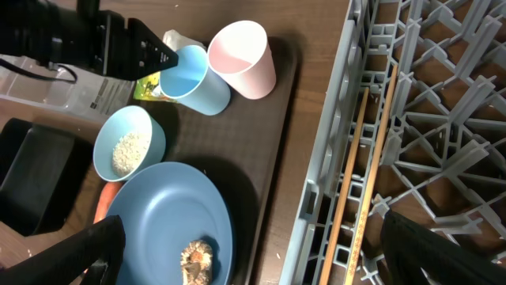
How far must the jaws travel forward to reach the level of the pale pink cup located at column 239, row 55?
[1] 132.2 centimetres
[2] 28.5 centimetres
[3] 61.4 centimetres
[2] 28.5 centimetres
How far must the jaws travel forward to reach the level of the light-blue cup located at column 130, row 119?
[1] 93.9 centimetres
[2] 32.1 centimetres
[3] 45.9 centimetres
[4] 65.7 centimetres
[2] 32.1 centimetres
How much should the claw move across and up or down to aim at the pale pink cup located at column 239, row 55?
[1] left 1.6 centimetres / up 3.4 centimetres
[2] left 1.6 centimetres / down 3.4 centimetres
[1] left 1.6 centimetres / up 3.4 centimetres
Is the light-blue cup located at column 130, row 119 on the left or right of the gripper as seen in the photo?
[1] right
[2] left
[2] left
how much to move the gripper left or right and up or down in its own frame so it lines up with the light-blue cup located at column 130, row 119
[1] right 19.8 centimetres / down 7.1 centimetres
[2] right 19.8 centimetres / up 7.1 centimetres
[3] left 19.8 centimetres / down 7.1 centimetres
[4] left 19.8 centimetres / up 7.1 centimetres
[3] left 19.8 centimetres / down 7.1 centimetres
